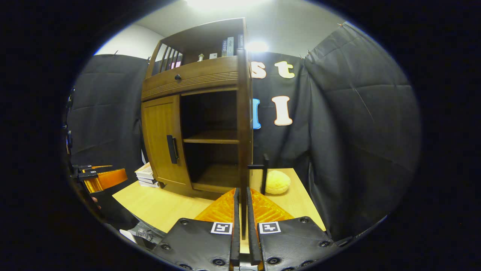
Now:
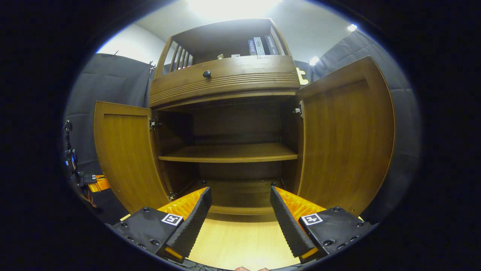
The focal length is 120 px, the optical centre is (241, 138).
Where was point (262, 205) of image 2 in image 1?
[223, 184]
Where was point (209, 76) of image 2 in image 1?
[180, 78]
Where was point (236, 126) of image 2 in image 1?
[212, 115]
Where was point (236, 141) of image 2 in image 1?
[212, 128]
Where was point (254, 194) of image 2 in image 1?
[221, 175]
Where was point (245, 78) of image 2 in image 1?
[204, 79]
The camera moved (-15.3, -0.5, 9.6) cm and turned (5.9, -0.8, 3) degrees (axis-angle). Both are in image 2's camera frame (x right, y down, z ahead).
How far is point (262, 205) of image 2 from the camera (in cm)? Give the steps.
Same point in image 1: (223, 184)
Lens distortion: too large to triangulate
Depth ≈ 42.2 cm
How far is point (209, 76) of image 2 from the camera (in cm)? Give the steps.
Same point in image 1: (180, 78)
Lens distortion: too large to triangulate
Depth ≈ 30.8 cm
